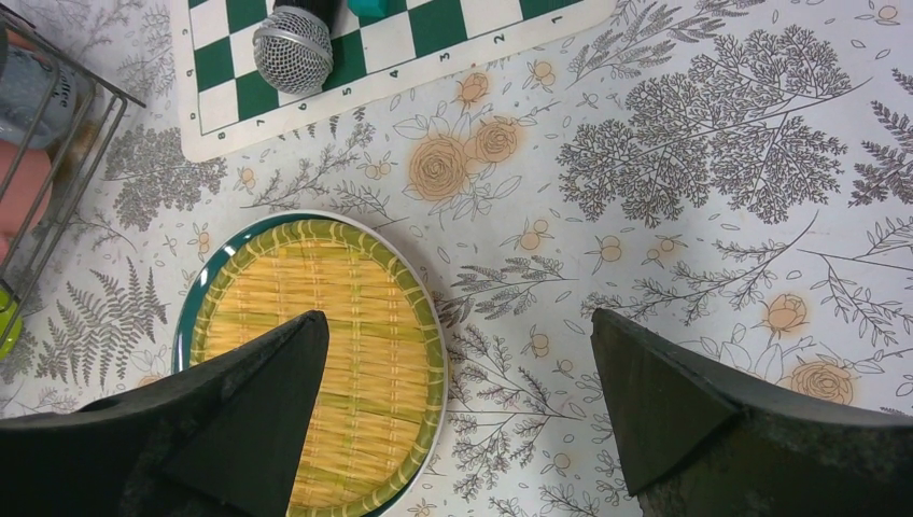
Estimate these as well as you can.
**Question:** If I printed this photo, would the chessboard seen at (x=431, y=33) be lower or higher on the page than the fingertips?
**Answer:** Higher.

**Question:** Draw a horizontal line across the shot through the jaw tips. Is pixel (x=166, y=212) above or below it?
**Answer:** Above.

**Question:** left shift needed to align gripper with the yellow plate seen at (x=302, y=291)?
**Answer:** Yes.

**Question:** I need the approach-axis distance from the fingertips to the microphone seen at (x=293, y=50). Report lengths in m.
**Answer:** 0.208 m.

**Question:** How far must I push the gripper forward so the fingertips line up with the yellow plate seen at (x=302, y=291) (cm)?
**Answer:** 9.4 cm.

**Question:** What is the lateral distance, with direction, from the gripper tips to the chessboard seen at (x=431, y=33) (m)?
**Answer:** 0.019 m left.

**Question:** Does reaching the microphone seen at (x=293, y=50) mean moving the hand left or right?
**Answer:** Left.

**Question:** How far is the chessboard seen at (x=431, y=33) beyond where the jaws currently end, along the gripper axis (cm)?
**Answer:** 23.6 cm.

